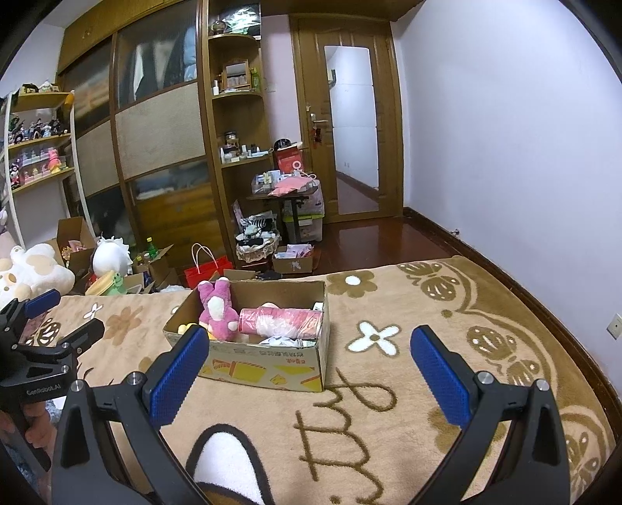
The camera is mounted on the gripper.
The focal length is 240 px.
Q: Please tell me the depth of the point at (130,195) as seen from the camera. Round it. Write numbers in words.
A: One hundred twenty-seven centimetres
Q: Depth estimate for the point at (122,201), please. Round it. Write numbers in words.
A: One hundred thirty-two centimetres
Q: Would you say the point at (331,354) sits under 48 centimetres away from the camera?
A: Yes
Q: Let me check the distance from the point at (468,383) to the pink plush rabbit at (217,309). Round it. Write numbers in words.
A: Thirty-nine centimetres
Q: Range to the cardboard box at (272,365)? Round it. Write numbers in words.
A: Thirty centimetres
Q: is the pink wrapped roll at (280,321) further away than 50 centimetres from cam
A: No
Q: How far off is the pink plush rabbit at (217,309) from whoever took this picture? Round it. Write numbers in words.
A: Thirty-nine centimetres
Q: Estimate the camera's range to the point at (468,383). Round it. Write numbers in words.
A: Six centimetres
